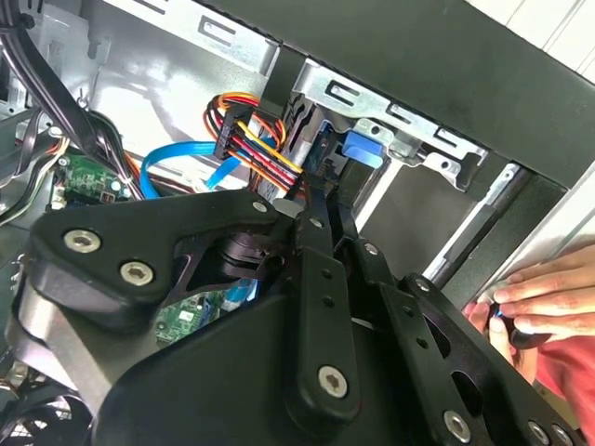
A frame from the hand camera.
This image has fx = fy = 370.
Prompt: How far is point (272, 397) from point (108, 294) (millimeters)? Tell me briefly.
Response: About 34 mm.

Prompt: i need the depth for point (476, 373)
(Unit: millimeters) Tell me briefly.
Response: Depth: 94 mm.

Prompt: What's the straight distance from point (468, 193) over to point (522, 163) (millimeters)? Answer in a sentence.
Response: They're about 23 mm apart.

Prompt: From this vantage point, how far off is point (108, 294) (millimeters)? Tell me briefly.
Response: Somewhere near 63 mm.

Prompt: How far off is point (468, 193) from whoever took this picture (millimeters)? Answer in a sentence.
Response: It's 158 mm away.

Prompt: Of point (272, 397) and point (522, 163), which one is farther from the camera? Answer in a sentence.
Response: Point (522, 163) is the farther one.

Prompt: Compute the depth of point (265, 388) in camera coordinates. (Unit: millimeters) Answer in a sentence.
Response: I'd say 64 mm.

